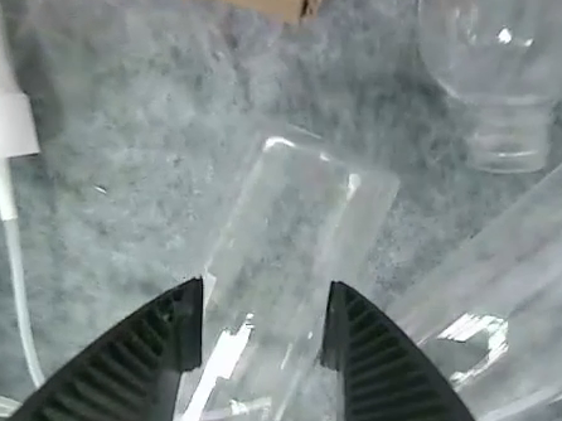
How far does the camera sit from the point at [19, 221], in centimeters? 17.2
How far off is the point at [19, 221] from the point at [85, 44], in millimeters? 58
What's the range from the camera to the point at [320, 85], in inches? 6.3
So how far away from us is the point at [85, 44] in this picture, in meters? 0.159
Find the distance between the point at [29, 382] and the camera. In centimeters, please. 18.5
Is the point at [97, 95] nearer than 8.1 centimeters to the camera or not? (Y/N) N.
